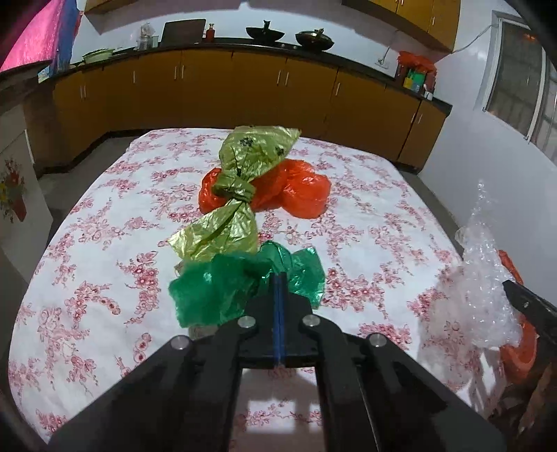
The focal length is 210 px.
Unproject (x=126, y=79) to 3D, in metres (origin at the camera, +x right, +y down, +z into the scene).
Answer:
(-1.173, -1.157, 1.039)

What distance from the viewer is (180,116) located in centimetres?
136.3

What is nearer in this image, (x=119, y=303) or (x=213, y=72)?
(x=119, y=303)

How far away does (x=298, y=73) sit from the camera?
1204mm

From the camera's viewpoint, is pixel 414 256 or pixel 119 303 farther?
pixel 414 256

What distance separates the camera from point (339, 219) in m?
0.25

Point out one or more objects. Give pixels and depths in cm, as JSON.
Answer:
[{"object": "knotted yellow-green bag", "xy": [244, 174], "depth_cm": 19.4}, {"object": "crumpled green plastic bag", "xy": [223, 289], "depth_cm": 10.0}, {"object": "orange bag", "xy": [299, 190], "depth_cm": 22.8}, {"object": "floral tablecloth", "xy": [104, 243], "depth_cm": 15.9}]

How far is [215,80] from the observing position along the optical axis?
1.20 metres

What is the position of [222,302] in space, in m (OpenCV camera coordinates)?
(-0.027, 0.037, 0.099)

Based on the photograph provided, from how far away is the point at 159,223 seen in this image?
0.19 m

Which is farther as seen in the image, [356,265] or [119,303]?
[356,265]

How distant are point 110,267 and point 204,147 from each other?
0.814 feet

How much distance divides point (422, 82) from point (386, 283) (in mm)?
2298

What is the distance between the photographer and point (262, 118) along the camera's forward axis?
4.736 ft

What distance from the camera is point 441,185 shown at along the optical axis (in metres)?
1.52

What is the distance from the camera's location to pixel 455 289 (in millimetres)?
192

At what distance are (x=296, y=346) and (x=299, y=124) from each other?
165.8 centimetres

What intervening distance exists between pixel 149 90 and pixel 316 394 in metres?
1.86
